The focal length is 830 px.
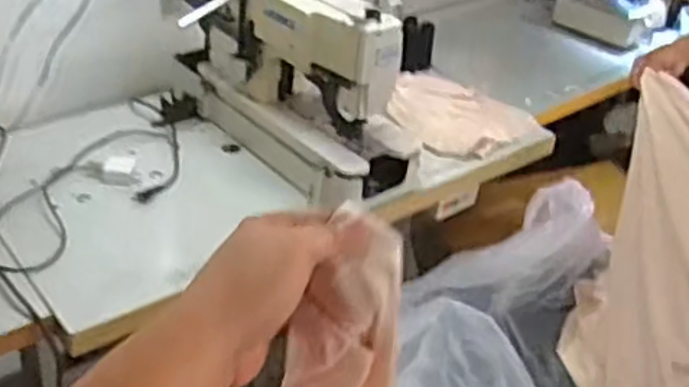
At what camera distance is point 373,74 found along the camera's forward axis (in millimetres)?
1373

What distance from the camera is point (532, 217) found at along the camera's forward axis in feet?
5.802

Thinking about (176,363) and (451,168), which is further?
(451,168)

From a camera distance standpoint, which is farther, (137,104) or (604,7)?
(604,7)

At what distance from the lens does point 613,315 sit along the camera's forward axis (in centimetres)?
162.0

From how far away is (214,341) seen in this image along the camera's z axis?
16.35 inches

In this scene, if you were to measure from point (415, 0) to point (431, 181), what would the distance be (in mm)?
1436

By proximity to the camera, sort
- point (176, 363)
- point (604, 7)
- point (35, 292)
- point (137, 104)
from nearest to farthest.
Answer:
point (176, 363) → point (35, 292) → point (137, 104) → point (604, 7)

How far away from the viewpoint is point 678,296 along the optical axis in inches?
58.93

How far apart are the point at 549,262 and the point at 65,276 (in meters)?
0.935

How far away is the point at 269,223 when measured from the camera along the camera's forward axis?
48.8 centimetres

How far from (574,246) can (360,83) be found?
0.589 metres

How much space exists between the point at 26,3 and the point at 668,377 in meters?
1.345

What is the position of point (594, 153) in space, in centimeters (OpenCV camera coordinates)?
(75.0, -12.5, 256.9)

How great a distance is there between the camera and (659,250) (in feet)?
5.018

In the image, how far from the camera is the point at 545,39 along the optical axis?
8.598 feet

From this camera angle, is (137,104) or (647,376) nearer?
(647,376)

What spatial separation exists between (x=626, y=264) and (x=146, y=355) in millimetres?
1373

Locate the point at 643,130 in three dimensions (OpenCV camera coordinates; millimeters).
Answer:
(547, -119, 1565)

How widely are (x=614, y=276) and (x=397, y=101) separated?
1.776 ft

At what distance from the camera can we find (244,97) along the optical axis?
1637mm

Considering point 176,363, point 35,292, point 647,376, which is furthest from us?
point 647,376

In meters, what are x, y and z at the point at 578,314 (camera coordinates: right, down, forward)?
(0.462, 0.237, 1.709)
